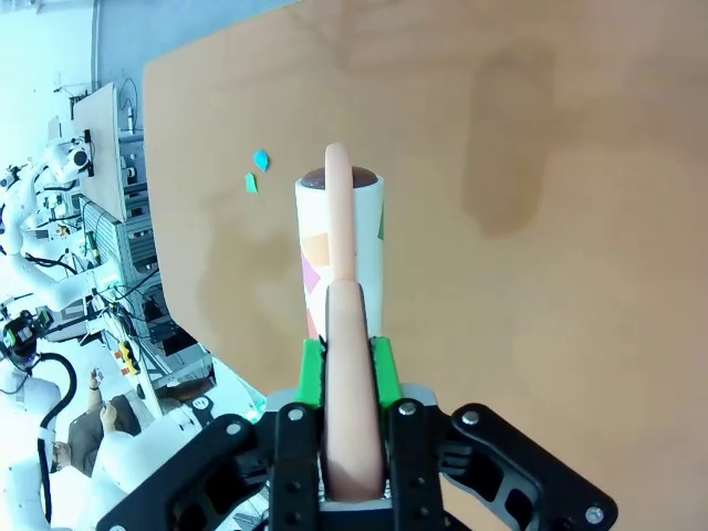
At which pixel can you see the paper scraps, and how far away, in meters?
(261, 158), 0.477 meters

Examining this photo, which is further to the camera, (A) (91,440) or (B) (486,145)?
(A) (91,440)

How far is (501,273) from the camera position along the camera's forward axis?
0.313 metres

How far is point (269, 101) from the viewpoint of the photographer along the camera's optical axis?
17.46 inches

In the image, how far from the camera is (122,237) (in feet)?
5.127

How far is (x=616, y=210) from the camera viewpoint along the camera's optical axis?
235 millimetres

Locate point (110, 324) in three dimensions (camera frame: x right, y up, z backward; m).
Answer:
(-1.467, -0.312, -2.085)

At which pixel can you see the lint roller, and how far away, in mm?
[337,249], 172 mm

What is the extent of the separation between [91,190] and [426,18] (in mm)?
2225

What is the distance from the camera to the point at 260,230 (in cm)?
52.7

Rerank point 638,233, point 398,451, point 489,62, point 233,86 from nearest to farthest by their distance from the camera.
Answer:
point 398,451 < point 638,233 < point 489,62 < point 233,86

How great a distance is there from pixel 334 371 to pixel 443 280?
24.3 centimetres

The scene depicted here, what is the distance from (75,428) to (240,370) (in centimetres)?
228.0

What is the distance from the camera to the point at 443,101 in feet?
0.990

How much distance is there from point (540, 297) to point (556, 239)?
0.049 m

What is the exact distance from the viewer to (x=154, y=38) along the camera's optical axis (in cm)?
263.5

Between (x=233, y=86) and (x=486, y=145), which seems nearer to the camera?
(x=486, y=145)

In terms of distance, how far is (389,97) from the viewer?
1.095 feet

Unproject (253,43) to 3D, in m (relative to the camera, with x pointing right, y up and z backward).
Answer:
(-0.126, 0.286, -0.434)
